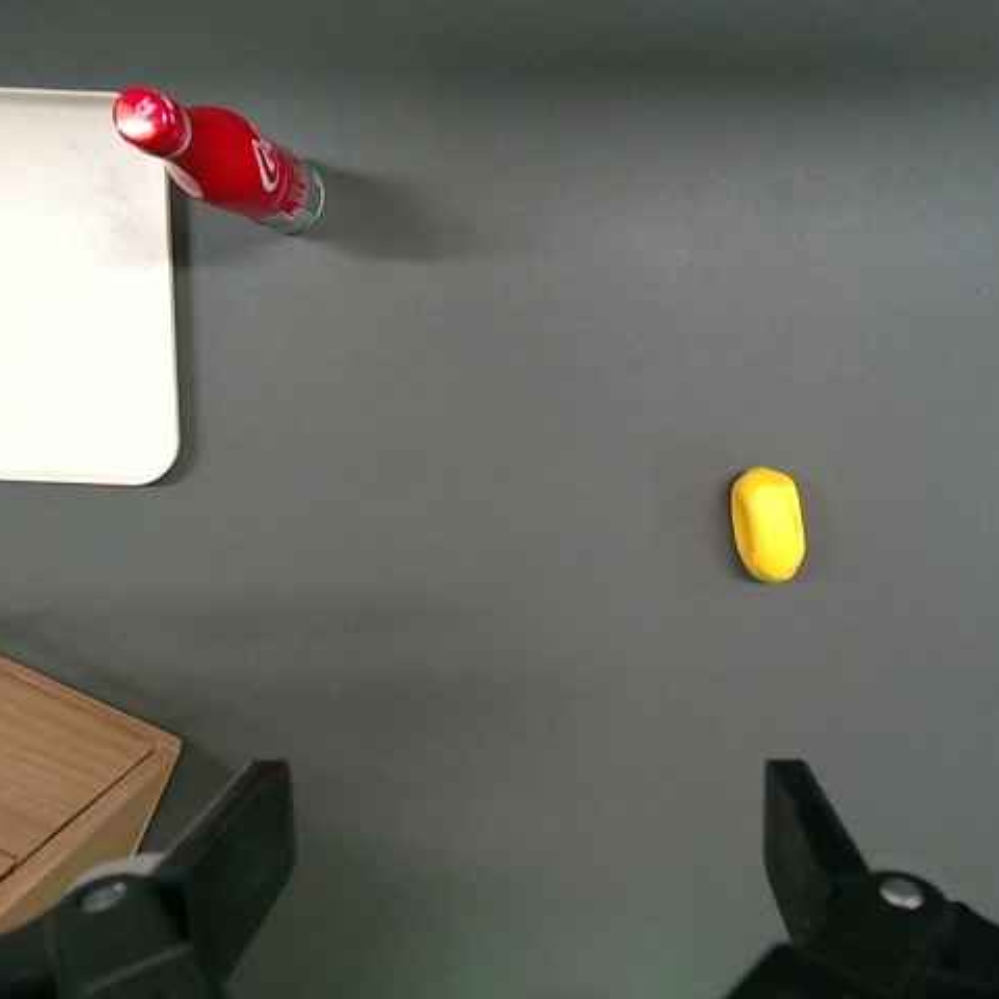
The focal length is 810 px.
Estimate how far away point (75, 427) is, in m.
0.578
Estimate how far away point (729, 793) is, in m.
0.629
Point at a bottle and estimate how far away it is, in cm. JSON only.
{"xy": [234, 167], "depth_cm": 43.3}
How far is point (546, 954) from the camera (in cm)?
65.4
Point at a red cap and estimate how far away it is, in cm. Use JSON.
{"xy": [150, 119], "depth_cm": 37.4}
